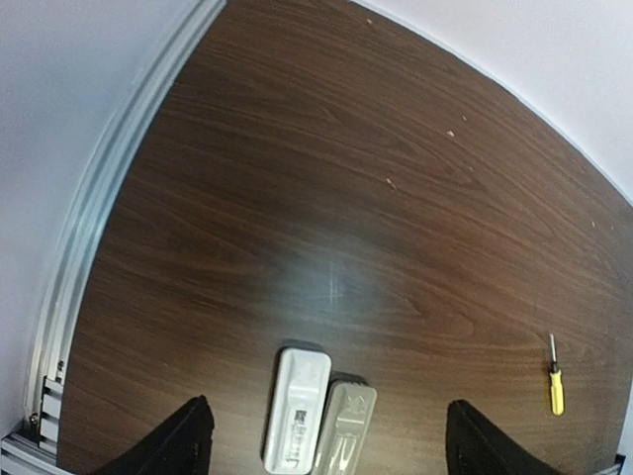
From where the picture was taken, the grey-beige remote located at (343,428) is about 0.30 m away.
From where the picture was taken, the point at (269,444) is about 0.28 m away.
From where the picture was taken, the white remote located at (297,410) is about 0.29 m away.
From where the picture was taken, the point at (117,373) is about 0.26 m away.
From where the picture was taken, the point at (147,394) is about 0.27 m away.
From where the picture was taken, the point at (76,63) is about 0.24 m away.
